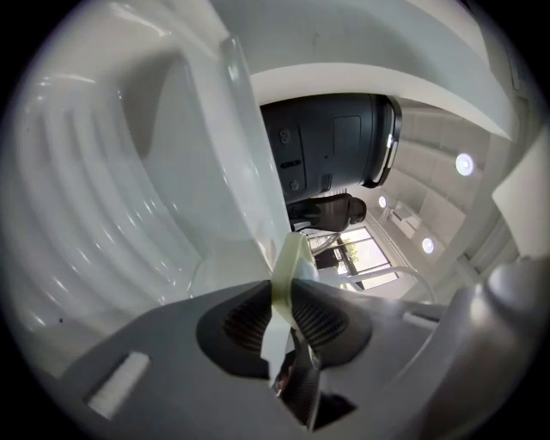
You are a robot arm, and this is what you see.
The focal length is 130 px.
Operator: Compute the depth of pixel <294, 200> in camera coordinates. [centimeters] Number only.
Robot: 67.8
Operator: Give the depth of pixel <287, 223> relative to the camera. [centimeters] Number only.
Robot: 24.2
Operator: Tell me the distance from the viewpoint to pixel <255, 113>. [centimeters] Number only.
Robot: 13.7
